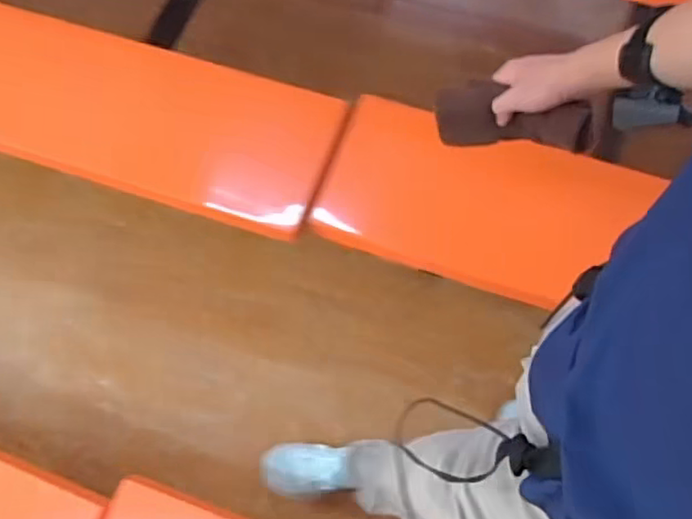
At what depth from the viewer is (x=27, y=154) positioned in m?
1.244

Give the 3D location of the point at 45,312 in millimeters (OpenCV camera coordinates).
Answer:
(-759, 134, 1621)

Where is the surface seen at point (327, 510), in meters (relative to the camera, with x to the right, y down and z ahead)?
(-0.039, 0.551, 1.391)

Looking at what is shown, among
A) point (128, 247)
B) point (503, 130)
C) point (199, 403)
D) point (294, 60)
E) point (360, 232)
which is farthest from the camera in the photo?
point (294, 60)

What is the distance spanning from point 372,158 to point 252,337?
0.584m

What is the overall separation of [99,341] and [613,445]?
141.2 centimetres

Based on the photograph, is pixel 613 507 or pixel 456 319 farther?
pixel 456 319

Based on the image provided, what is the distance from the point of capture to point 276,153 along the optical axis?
121.3cm

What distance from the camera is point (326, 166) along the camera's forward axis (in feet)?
3.965

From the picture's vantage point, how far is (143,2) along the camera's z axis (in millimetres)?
2138

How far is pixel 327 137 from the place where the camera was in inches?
47.83

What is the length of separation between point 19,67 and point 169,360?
71.9 cm

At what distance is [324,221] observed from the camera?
46.75 inches

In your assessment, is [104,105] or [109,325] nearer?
[104,105]

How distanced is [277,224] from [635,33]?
76.5 centimetres

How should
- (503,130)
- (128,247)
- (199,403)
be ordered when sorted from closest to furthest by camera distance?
(503,130) → (199,403) → (128,247)

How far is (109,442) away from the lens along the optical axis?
1.471m

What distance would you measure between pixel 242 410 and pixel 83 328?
469mm

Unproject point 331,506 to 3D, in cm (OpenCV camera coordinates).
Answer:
(-3.1, 54.5, 139.8)

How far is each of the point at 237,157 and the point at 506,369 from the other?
2.605ft

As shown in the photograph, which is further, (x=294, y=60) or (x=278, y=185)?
(x=294, y=60)

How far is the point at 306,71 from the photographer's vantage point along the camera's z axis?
187.0 centimetres

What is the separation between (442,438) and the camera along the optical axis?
2.796 ft
